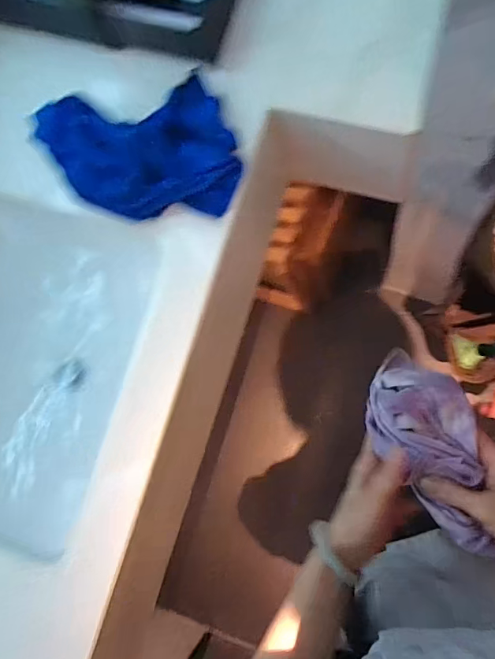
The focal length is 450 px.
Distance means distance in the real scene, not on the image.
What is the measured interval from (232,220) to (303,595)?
466 mm

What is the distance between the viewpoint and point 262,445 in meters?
1.389

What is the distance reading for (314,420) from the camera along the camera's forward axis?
1.404 meters

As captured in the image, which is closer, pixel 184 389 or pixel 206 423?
pixel 184 389

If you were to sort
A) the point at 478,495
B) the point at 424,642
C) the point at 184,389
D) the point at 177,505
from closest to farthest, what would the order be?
the point at 424,642 → the point at 478,495 → the point at 184,389 → the point at 177,505

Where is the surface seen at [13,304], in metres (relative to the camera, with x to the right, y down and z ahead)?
(-0.422, -0.039, 0.897)

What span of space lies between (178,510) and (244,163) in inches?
21.63

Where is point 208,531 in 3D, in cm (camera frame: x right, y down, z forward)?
(-10.3, 59.6, 128.3)

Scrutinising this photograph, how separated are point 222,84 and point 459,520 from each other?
0.627 metres

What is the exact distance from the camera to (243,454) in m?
1.375

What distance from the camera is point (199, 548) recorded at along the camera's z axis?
1.257m

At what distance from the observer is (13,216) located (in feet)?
2.766

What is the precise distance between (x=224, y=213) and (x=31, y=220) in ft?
1.362

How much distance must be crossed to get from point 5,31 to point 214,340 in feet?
1.840

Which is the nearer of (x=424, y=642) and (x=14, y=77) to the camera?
(x=424, y=642)

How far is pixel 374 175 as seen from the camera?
74.5 centimetres

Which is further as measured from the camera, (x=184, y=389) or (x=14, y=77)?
(x=14, y=77)

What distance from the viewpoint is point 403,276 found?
125.1 cm

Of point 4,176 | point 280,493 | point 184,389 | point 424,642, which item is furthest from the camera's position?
point 280,493

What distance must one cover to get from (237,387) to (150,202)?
2.786ft

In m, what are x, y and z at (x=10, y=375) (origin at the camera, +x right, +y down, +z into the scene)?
(-0.445, 0.096, 0.923)

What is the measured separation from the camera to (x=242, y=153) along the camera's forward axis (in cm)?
62.5

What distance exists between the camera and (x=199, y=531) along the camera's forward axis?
126.8cm
